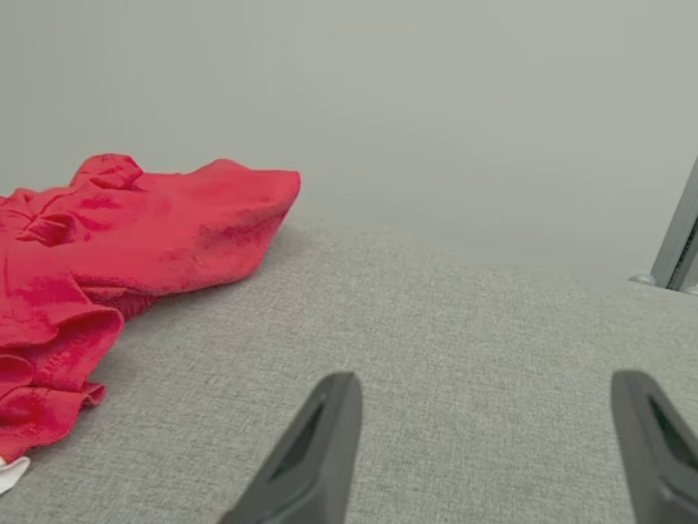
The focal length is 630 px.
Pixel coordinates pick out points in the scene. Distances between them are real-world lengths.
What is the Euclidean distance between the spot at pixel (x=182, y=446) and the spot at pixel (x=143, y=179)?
approximately 24.3 cm
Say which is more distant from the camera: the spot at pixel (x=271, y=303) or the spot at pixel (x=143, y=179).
the spot at pixel (x=143, y=179)
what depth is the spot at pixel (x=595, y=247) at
approximately 76.8 cm
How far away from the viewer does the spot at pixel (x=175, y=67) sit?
approximately 81.8 cm
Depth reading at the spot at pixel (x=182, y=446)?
approximately 24.2 cm
